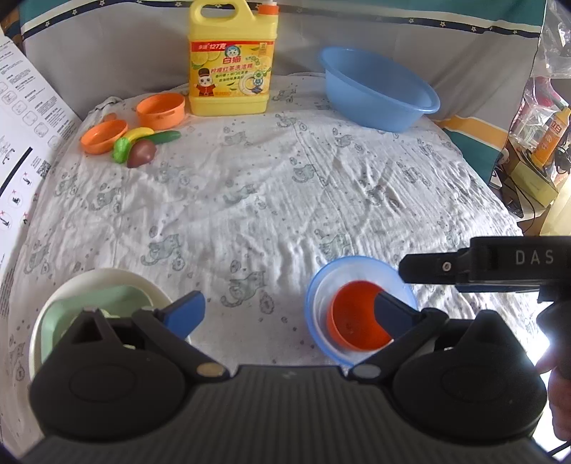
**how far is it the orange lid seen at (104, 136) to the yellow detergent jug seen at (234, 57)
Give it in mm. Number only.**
269

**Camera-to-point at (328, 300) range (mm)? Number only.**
210

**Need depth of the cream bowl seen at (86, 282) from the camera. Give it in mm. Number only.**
208

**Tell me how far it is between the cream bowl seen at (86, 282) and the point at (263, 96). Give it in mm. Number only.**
409

